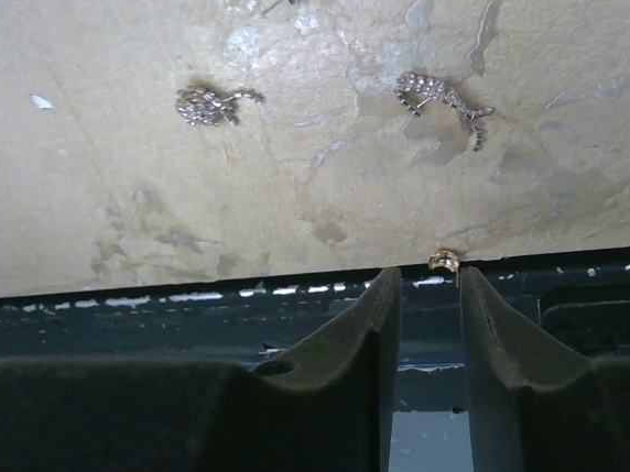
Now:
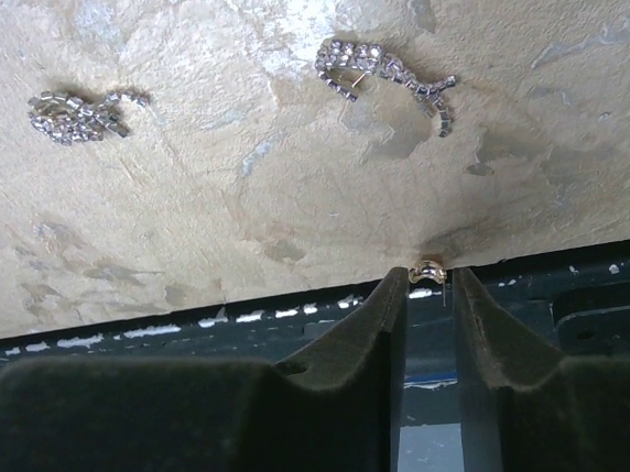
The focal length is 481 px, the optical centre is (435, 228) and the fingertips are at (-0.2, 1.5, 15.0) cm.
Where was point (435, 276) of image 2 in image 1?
[449, 266]
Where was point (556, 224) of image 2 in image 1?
[550, 230]
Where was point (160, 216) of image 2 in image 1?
[238, 192]
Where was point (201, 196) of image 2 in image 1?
[276, 179]
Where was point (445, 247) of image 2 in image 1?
[461, 241]
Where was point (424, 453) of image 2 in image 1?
[407, 444]
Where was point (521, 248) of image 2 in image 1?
[521, 248]
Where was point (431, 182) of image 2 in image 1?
[459, 186]
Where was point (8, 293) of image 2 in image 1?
[81, 249]
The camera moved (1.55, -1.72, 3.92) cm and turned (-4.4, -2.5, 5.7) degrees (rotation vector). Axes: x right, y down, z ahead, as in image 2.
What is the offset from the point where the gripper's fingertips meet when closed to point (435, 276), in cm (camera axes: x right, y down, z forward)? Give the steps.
Match in image 1: (449, 266)
Lens distortion: small
Without the rotation = (449, 266) rotated by (4.4, 2.5, -5.7) degrees = (472, 226)
Disparity in y = 226 - 276 = -50 px
Pixels from centre = 226 - 228 = -2 px
Depth = (focal length · move down - pixels from centre · move ahead) / disparity = (481 · (-1.72) - (-2) · 3.92) / (-50) = (-827.32 - (-7.84)) / (-50) = -819.48 / (-50) = 16.4 cm
Right of the camera = (x - centre x) · depth / focal length = (435 - 435) · 16.4 / 481 = 0.0 cm
Down from the camera = (y - centre y) · depth / focal length = (276 - 228) · 16.4 / 481 = 1.6 cm
Offset = (right, down, depth) - fingertips = (0.0, 1.6, 16.4) - (-0.2, 1.5, 15.0) = (0.2, 0.1, 1.4) cm
Between the fingers? maybe
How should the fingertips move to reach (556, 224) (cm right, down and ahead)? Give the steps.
Match in image 1: (550, 230)
Lens distortion: small
Without the rotation = (550, 230) rotated by (4.4, 2.5, -5.7) degrees = (571, 180)
Disparity in y = 180 - 224 = -44 px
Pixels from centre = 180 - 228 = -48 px
Depth = (focal length · move down - pixels from centre · move ahead) / disparity = (481 · (-1.72) - (-48) · 3.92) / (-44) = (-827.32 - (-188.16)) / (-44) = -639.16 / (-44) = 14.5 cm
Right of the camera = (x - centre x) · depth / focal length = (556 - 435) · 14.5 / 481 = 3.6 cm
Down from the camera = (y - centre y) · depth / focal length = (224 - 228) · 14.5 / 481 = -0.1 cm
Offset = (right, down, depth) - fingertips = (3.6, -0.1, 14.5) - (-0.2, 1.5, 15.0) = (3.8, -1.6, -0.5) cm
Between the fingers? maybe
